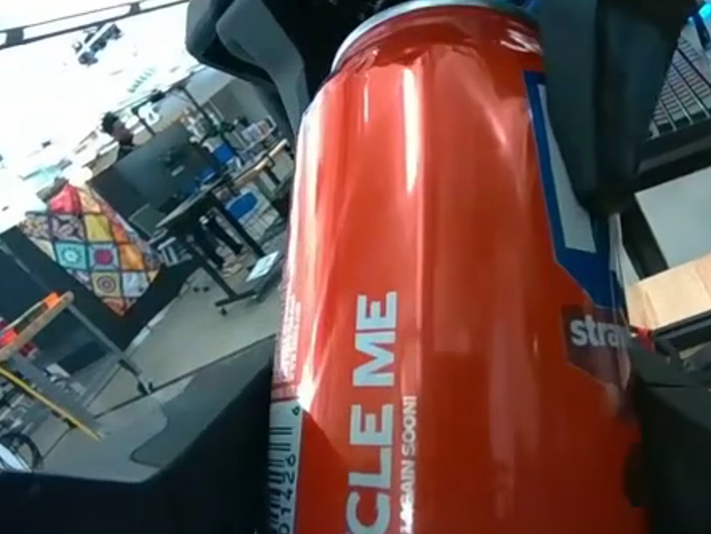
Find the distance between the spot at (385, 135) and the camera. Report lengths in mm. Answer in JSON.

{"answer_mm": 82}

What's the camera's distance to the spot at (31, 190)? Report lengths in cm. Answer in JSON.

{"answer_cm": 479.7}

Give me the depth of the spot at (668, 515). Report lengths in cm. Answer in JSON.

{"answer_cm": 7.2}

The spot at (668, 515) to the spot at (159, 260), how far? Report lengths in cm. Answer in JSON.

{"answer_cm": 588.9}

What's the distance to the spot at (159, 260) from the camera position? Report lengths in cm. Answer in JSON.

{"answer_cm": 557.8}

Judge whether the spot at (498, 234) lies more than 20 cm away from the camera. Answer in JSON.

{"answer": false}

